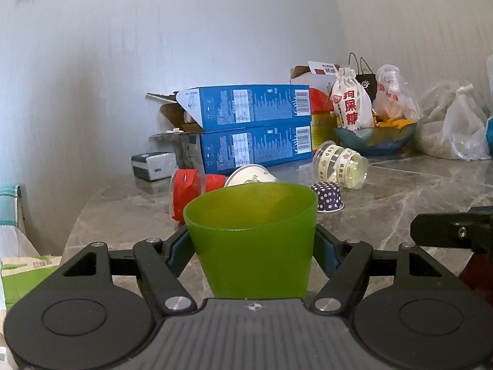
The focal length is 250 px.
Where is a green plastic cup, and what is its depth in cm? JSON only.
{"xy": [253, 233], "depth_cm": 10.2}
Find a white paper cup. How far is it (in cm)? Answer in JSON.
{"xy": [249, 173], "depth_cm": 28.3}
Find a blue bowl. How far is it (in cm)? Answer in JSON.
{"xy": [375, 141], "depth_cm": 56.7}
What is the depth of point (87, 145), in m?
0.633
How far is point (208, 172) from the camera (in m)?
0.569
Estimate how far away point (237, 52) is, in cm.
83.1
